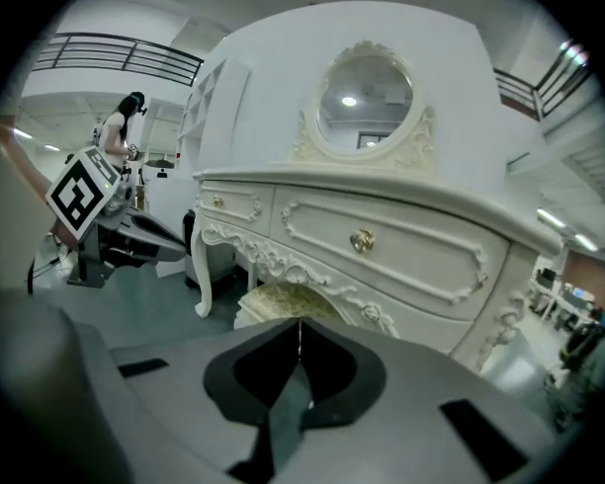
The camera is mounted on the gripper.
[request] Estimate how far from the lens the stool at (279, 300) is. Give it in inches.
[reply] About 16 inches from the camera.
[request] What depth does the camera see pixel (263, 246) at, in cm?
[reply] I'd estimate 33 centimeters.
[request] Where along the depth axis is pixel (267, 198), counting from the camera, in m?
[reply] That's 0.31 meters.
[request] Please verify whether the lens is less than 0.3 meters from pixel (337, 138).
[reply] no
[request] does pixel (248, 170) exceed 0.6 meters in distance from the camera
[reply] no
